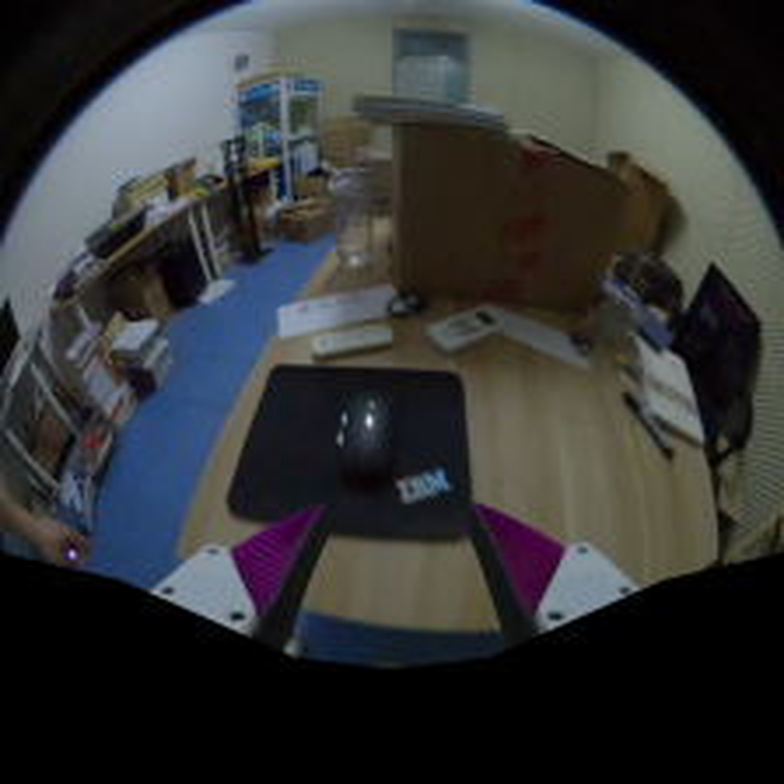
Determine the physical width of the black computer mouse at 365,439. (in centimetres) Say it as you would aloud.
six centimetres
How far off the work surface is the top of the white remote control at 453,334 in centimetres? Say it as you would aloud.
two centimetres
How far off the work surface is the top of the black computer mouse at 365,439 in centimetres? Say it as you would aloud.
four centimetres
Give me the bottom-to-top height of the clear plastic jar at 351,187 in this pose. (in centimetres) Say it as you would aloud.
twenty centimetres
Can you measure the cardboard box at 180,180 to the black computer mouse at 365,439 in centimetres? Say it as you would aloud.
two hundred forty-eight centimetres
